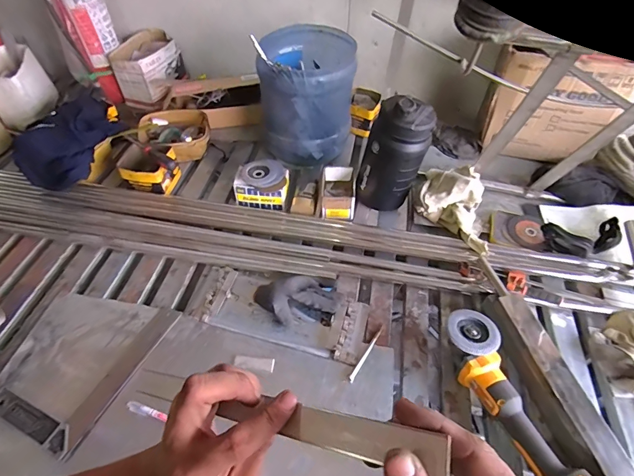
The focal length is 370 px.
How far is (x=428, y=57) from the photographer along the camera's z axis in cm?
114.6

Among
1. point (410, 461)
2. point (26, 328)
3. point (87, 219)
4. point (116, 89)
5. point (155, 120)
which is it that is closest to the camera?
point (410, 461)

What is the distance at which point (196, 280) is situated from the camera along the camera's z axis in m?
0.833

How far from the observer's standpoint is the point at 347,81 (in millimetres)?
906

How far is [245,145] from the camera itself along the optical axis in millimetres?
1113

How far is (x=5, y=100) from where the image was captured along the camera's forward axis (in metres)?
1.024

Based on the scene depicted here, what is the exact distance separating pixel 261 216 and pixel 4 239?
60.8 centimetres

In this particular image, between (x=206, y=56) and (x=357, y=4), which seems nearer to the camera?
(x=357, y=4)

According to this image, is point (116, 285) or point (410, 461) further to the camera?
point (116, 285)

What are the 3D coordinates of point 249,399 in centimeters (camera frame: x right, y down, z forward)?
(-5.1, 12.2, 28.2)

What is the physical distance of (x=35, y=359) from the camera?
28.13 inches

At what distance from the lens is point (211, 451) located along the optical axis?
0.851ft

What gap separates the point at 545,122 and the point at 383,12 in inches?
21.55

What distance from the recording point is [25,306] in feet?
2.569

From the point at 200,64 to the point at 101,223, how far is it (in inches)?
26.71

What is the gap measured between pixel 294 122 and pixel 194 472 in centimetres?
80.3

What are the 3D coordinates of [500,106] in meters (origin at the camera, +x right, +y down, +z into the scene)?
(0.500, -0.357, 1.015)

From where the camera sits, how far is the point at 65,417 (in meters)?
0.635

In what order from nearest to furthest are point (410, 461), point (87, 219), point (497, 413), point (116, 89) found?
point (410, 461)
point (497, 413)
point (87, 219)
point (116, 89)

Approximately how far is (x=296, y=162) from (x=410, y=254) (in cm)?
42.0

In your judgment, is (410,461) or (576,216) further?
(576,216)

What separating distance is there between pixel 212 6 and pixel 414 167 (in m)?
0.822

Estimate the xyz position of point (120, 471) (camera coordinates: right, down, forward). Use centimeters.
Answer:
(-17.4, 20.7, 33.1)
